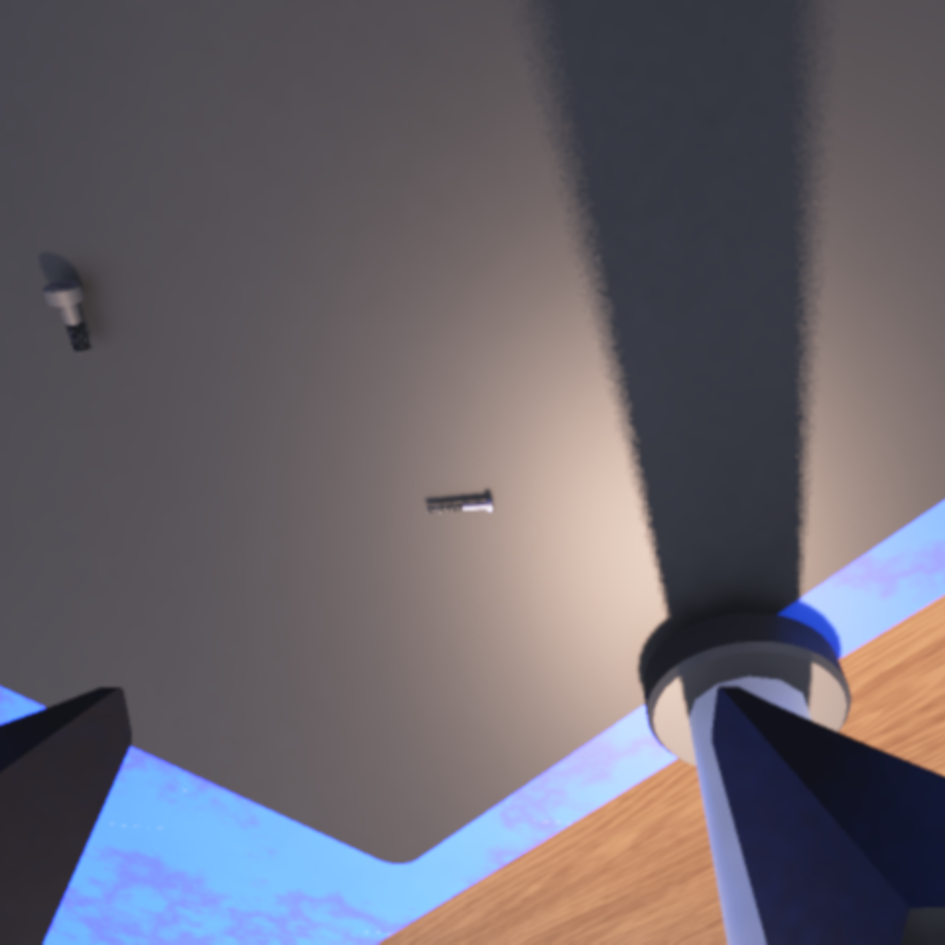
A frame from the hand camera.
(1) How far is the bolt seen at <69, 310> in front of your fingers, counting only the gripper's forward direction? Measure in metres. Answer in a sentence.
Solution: Along the gripper's pointing direction, the bolt seen at <69, 310> lies ahead of the fingertips by 0.171 metres.
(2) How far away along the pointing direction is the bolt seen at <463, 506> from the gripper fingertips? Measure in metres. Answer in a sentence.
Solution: The approach depth from the fingertips to the bolt seen at <463, 506> is about 0.185 metres.
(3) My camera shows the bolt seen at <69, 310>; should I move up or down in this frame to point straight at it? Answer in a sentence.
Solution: Seen from the hand camera, aiming at the bolt seen at <69, 310> calls for a shift up.
